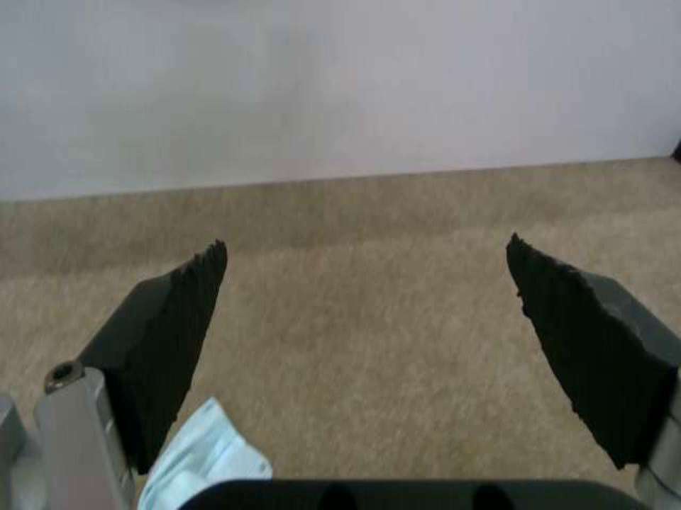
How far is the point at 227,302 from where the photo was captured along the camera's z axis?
409 millimetres

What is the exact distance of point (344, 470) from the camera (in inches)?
12.44
